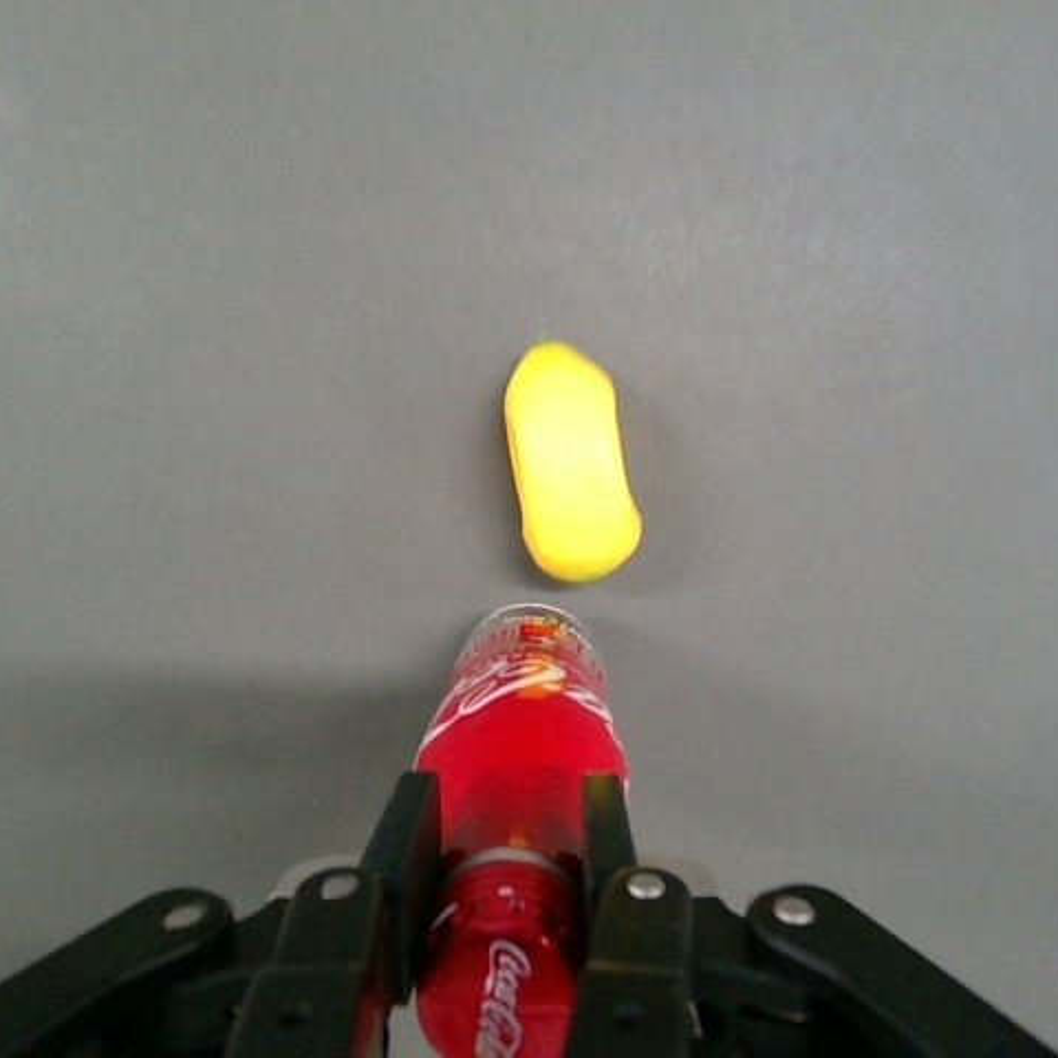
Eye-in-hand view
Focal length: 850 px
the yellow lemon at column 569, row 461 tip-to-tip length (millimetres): 86
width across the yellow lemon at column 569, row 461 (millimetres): 38
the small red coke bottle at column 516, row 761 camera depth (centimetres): 17
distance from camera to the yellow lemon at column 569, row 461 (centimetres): 28
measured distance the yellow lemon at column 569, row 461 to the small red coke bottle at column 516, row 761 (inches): 5
